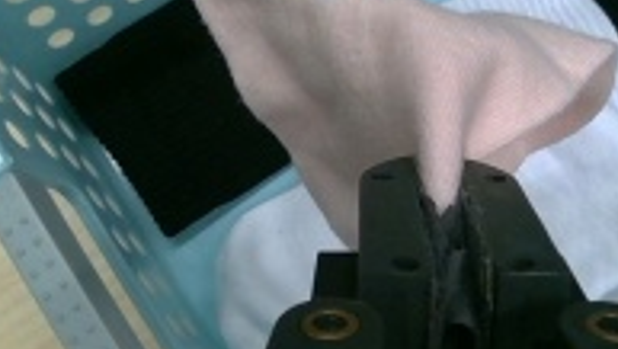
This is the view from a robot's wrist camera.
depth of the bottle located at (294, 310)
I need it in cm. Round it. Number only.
No bottle visible
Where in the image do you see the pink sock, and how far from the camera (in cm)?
(385, 78), 13 cm
